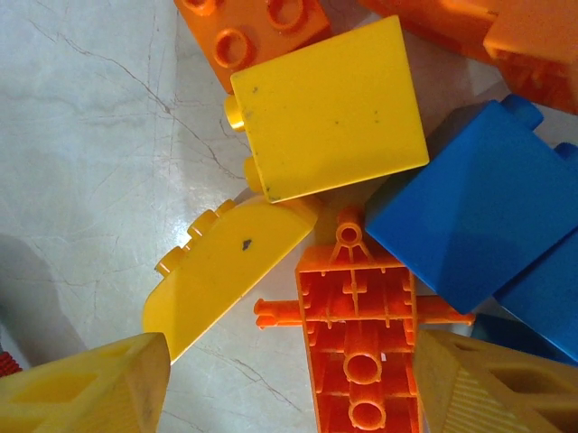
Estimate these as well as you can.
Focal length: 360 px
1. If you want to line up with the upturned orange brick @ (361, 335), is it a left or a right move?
right
